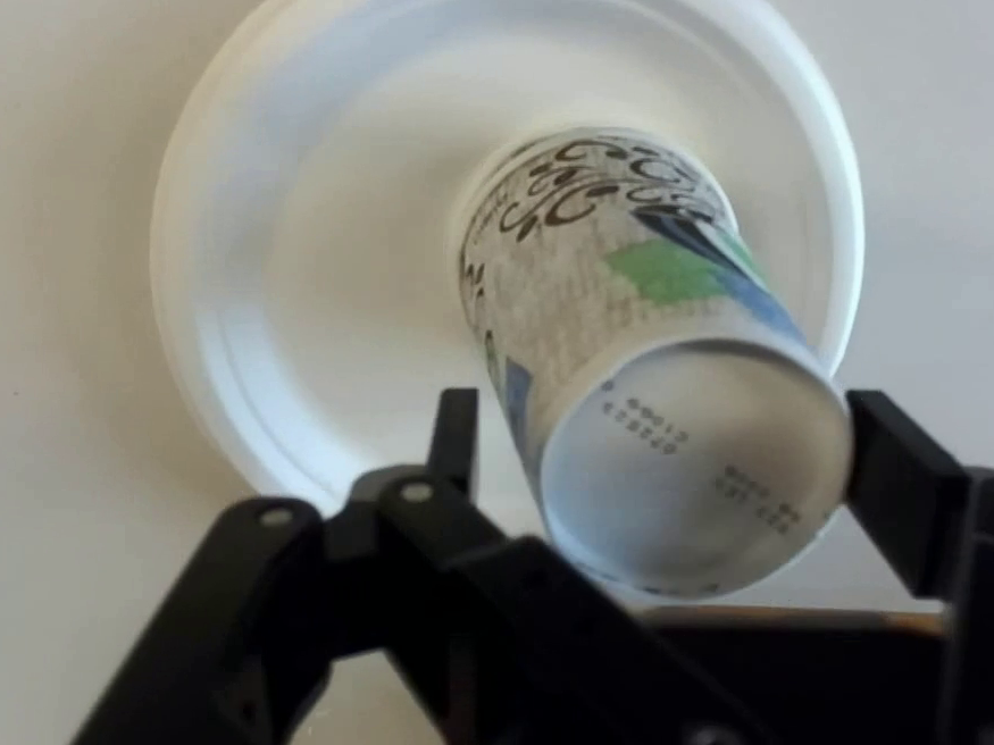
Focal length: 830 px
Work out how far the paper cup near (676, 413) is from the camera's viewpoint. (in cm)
around 15.3 centimeters
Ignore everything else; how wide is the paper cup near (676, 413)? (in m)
around 0.059 meters
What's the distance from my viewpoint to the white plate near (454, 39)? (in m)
around 0.249 meters
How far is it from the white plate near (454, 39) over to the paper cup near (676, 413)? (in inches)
around 5.9 inches
